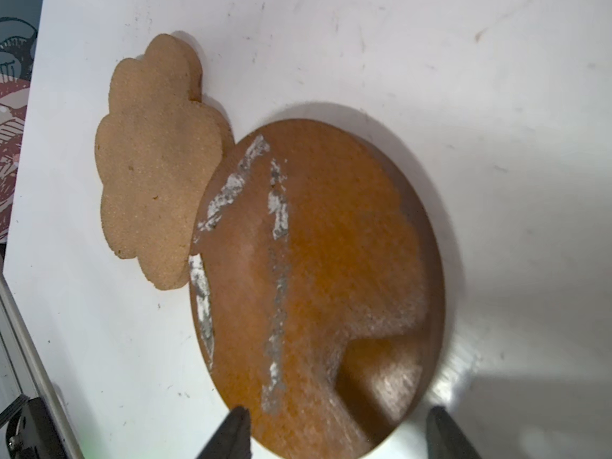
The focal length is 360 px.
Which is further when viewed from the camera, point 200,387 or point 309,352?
point 200,387

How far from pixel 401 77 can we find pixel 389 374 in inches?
3.26

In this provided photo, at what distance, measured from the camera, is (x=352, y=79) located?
120mm

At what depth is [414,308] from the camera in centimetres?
9.4

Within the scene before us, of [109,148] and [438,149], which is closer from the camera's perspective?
[438,149]

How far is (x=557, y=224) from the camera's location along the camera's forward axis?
0.081 metres

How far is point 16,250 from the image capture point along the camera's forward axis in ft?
1.221

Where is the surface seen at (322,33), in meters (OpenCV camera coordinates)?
(0.006, -0.066, 0.128)

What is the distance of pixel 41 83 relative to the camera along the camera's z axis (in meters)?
0.329

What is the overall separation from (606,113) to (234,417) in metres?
0.110

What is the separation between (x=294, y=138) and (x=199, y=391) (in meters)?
0.124

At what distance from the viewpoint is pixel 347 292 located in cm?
10.9

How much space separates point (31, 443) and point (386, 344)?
1.082 feet

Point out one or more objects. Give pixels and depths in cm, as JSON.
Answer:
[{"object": "tan cloud-edged coaster", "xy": [159, 159], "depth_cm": 18.7}, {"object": "glossy brown disc coaster", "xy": [314, 286], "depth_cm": 11.7}]

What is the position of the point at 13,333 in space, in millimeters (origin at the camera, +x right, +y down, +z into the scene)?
(-272, 91, 367)

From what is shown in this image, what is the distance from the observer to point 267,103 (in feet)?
0.482

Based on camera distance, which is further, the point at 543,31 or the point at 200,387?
the point at 200,387

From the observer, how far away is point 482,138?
93 mm
